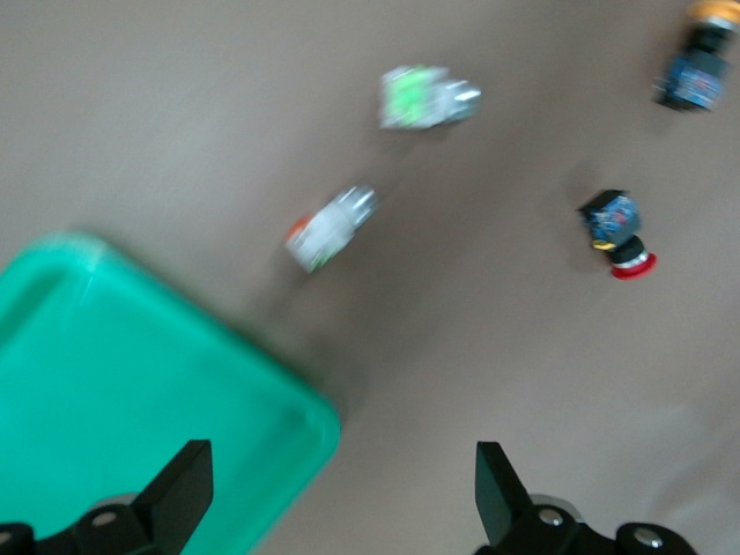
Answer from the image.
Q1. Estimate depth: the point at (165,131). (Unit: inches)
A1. 12.0

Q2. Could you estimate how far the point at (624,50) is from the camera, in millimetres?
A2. 365

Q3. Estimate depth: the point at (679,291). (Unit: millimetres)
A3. 441

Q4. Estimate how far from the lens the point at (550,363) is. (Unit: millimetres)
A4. 429

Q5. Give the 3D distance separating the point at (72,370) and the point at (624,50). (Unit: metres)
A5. 0.498

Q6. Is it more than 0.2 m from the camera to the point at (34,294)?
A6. yes

